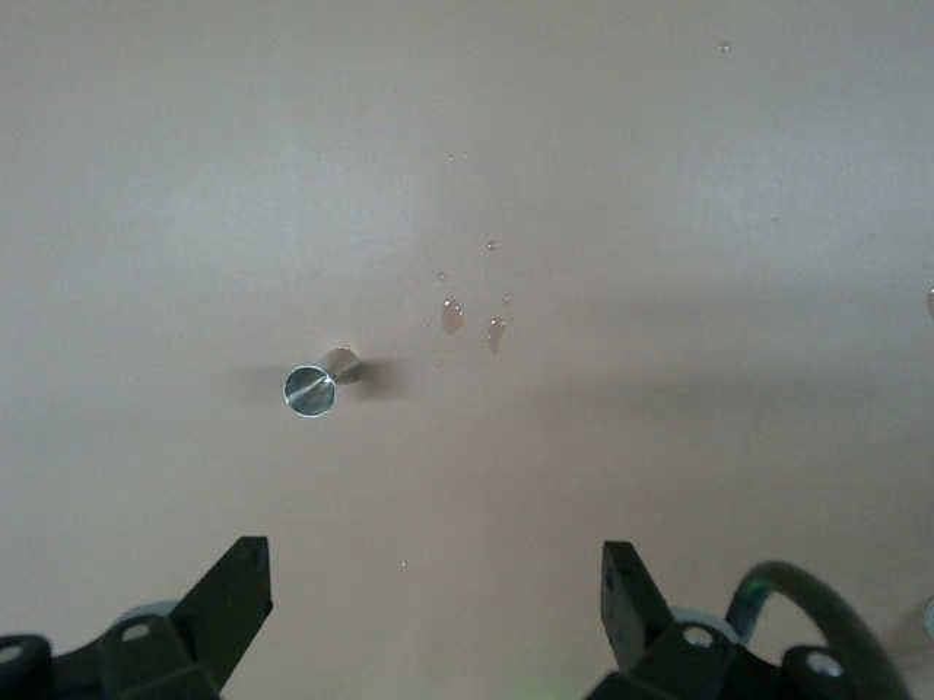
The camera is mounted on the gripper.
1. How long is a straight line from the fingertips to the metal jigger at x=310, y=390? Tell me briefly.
My estimate: 39 centimetres.
